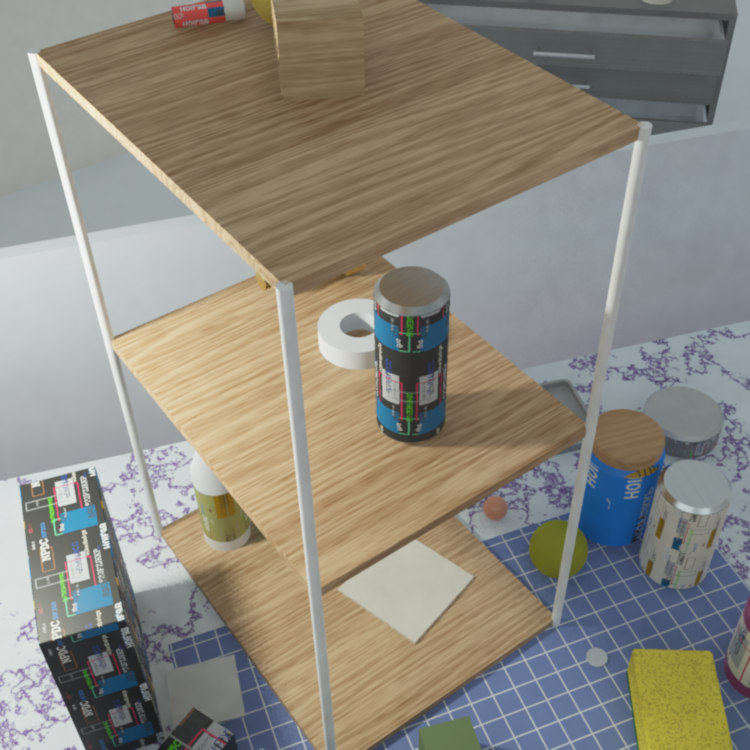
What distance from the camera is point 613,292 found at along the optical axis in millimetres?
697

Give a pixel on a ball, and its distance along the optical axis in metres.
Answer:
(495, 508), 1.051 metres

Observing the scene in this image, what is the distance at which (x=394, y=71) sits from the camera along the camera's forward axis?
2.194 ft

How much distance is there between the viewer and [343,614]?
3.209 feet

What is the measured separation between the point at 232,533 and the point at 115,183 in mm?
2125

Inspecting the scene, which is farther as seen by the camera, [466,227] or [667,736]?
[466,227]

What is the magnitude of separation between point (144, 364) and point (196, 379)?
0.161 ft

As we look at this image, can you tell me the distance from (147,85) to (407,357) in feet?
0.81

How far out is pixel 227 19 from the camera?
722mm

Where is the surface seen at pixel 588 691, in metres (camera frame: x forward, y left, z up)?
(0.925, -0.191, -0.283)

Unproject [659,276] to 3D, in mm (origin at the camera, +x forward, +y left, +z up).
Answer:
(1389, -383, 133)

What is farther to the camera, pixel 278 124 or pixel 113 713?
pixel 113 713

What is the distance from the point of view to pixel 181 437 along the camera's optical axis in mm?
1343

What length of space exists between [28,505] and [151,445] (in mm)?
486

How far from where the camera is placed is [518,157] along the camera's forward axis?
59.1cm

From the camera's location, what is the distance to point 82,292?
1152mm

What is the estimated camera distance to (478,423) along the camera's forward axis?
31.40 inches

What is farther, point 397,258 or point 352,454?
point 397,258
